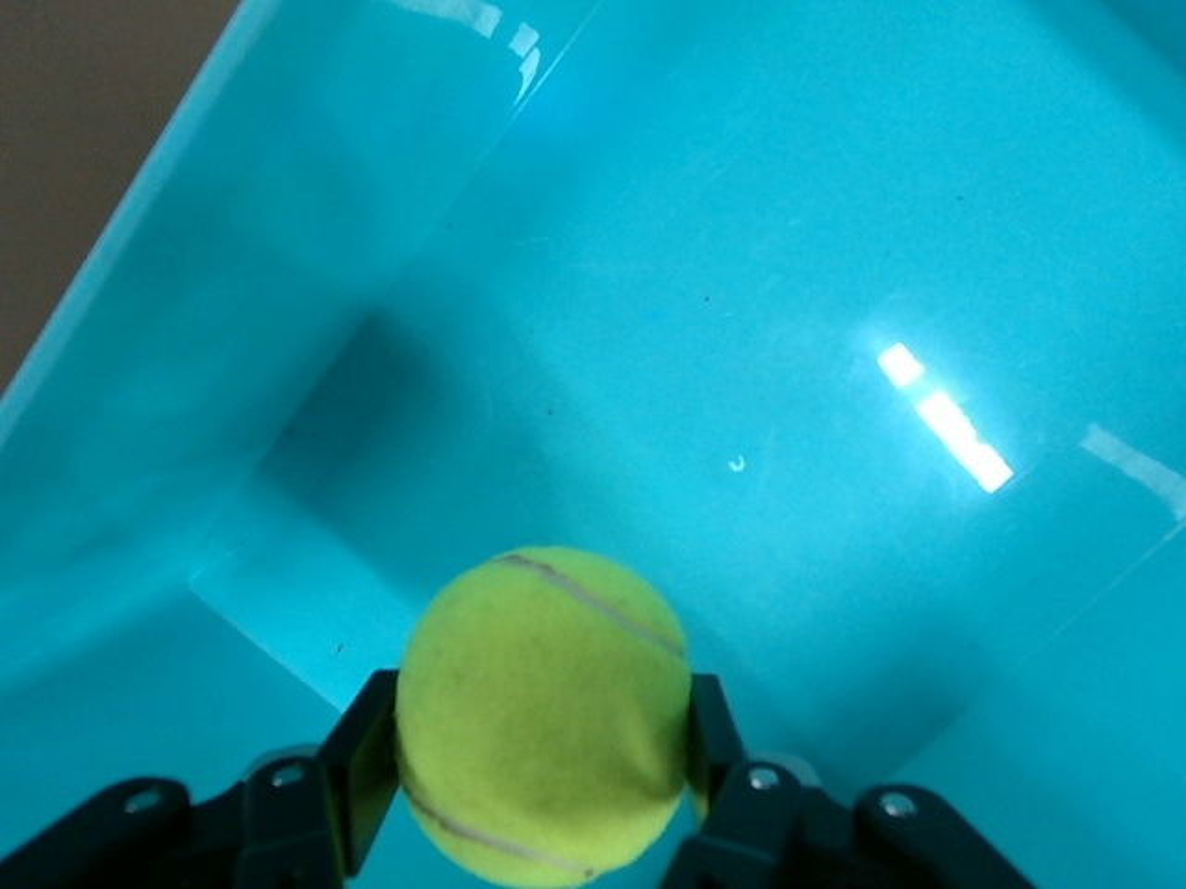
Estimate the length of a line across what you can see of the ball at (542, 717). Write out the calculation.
True size: about 5.6 cm
Edges: (395, 717), (686, 717)
Size in the image = 686 - 395 = 291 px
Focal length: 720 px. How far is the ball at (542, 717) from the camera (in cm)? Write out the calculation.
Depth = focal length * true size / size in the image = 720 * 5.6 / 291 = 13.9 cm
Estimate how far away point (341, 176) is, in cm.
14.9
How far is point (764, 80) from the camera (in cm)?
18.9
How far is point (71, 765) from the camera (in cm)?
17.3
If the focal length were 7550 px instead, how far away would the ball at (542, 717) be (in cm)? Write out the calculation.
Depth = focal length * true size / size in the image = 7550 * 5.6 / 291 = 145.3 cm
